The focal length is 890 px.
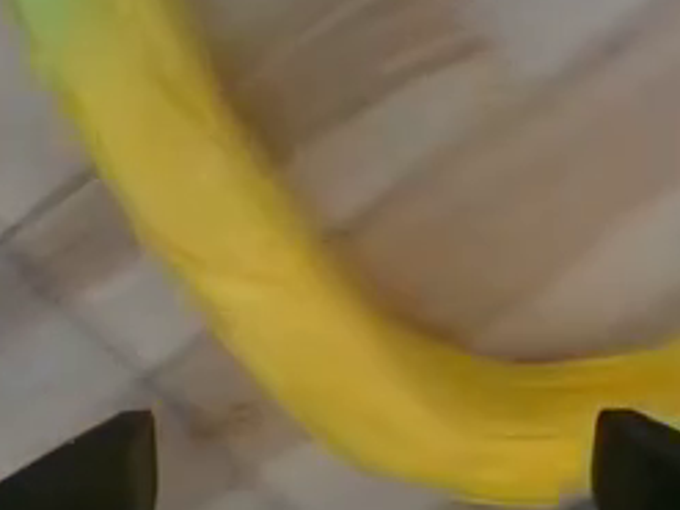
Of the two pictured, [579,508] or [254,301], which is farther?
[579,508]

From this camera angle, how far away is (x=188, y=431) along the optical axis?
21.1 cm

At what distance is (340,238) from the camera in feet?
0.620

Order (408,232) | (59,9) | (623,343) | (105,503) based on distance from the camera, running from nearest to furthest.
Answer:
(105,503) → (59,9) → (408,232) → (623,343)

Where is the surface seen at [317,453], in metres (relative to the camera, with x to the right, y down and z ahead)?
(-0.006, 0.049, 0.221)

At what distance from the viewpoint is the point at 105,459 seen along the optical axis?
0.284 ft

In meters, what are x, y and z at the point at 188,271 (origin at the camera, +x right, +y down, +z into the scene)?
(-0.027, 0.003, 0.155)

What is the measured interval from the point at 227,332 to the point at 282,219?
2.3cm

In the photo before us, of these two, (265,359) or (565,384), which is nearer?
(265,359)

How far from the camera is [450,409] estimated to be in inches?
7.00

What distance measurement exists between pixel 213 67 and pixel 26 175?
0.042m

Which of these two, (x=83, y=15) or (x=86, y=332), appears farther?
(x=86, y=332)

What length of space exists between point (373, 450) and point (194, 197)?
0.064 meters

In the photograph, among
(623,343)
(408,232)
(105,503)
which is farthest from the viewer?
(623,343)

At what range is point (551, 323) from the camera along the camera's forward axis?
210mm

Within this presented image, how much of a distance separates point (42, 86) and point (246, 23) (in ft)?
0.129

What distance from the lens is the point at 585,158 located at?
188 millimetres

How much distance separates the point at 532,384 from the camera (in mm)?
195

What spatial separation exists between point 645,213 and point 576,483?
2.37 inches

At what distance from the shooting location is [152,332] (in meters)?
0.195

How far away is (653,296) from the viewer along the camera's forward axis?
0.687ft

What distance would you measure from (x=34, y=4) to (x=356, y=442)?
0.325ft

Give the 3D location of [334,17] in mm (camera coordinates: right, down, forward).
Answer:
(-1, -43, 165)
